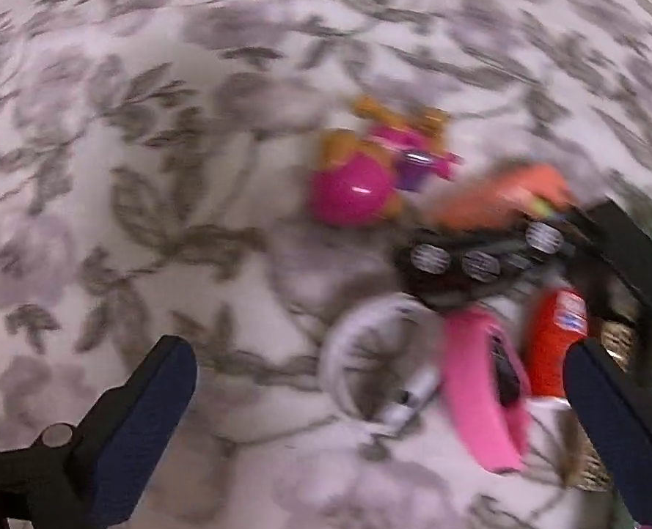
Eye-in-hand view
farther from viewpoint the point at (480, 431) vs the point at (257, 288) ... the point at (257, 288)
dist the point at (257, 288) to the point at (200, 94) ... 11.8cm
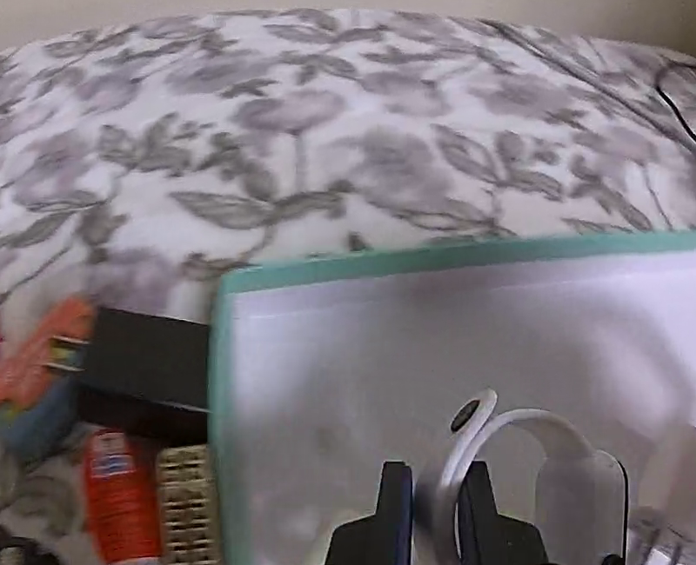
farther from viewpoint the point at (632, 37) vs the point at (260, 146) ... the point at (632, 37)
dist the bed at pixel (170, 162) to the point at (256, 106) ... 6.7cm
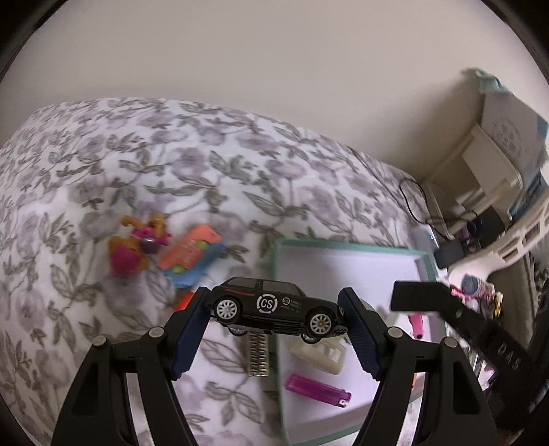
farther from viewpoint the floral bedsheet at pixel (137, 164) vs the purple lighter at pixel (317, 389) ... the floral bedsheet
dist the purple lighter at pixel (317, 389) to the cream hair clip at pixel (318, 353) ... 4.7cm
